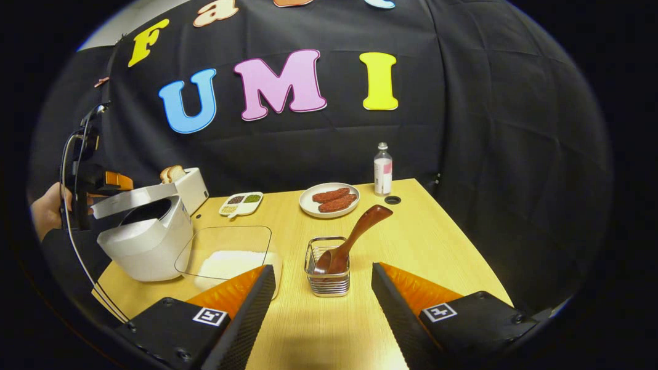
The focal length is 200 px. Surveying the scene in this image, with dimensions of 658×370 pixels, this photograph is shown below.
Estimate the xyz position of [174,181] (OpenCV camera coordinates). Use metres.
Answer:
(-0.590, -0.013, 0.591)

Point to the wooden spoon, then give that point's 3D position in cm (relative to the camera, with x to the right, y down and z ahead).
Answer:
(353, 237), at (3.9, 9.4, 29.8)

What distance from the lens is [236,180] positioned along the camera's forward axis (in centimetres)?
84.7

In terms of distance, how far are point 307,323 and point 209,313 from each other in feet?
0.975

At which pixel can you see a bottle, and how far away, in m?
(382, 169), 0.621 m

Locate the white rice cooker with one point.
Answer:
[144, 244]

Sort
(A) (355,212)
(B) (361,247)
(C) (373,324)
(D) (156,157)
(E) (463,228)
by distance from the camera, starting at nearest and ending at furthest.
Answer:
(C) (373,324) → (B) (361,247) → (A) (355,212) → (D) (156,157) → (E) (463,228)

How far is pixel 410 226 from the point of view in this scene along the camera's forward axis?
49.2 centimetres

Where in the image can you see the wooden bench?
(357,330)

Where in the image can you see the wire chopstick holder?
[328,280]

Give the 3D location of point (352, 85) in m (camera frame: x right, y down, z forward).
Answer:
(0.101, -0.460, 0.710)

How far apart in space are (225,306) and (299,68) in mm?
836

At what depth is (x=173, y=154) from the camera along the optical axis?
0.720 m

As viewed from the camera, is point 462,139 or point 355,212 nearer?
point 355,212

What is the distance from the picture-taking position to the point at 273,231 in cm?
55.2

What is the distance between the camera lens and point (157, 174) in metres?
0.703

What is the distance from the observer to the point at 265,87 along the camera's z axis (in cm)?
67.6

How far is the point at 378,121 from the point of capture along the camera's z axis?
791mm

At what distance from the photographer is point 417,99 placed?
29.87 inches

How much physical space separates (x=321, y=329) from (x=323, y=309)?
50mm

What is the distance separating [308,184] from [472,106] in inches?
34.12

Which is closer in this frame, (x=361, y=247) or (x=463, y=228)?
(x=361, y=247)
